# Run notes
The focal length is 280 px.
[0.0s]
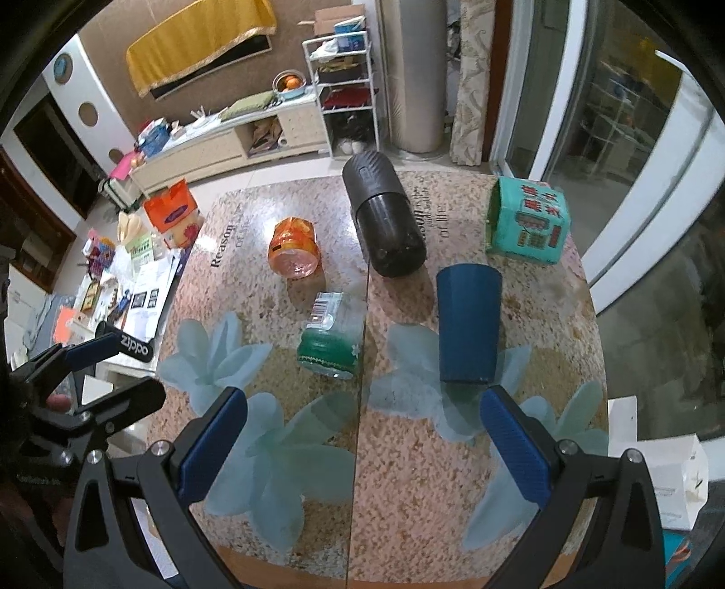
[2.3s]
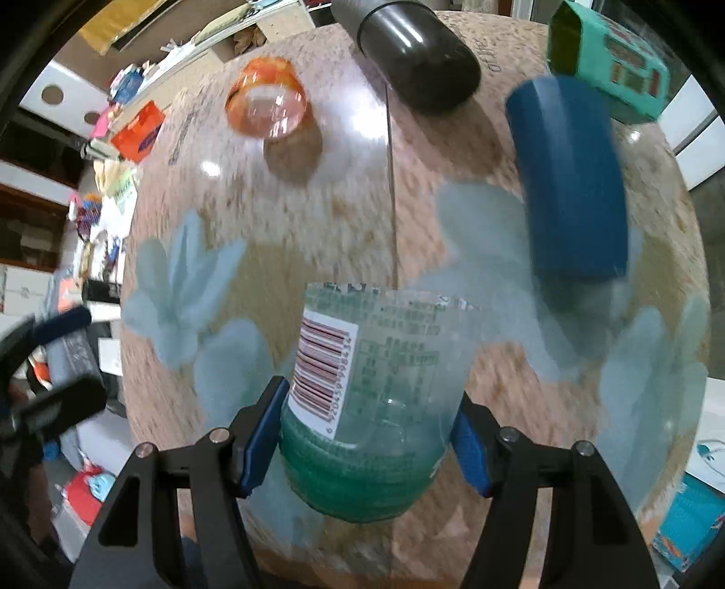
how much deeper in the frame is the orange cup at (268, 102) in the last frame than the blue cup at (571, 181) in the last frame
About 6.6 centimeters
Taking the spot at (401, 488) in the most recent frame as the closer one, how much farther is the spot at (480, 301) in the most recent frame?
About 9.1 centimeters
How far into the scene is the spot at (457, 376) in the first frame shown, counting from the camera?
About 22.7 centimeters
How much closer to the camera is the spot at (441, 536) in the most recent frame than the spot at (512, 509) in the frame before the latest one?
5.2 centimeters
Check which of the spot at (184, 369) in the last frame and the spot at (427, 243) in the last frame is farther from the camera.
The spot at (184, 369) in the last frame
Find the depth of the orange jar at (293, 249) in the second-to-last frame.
About 29.1 centimeters
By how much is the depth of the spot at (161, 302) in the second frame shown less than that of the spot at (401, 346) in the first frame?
7.6 centimeters
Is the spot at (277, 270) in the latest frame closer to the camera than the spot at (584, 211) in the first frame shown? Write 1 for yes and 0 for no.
1
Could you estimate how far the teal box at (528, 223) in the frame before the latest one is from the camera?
About 24.5 centimeters
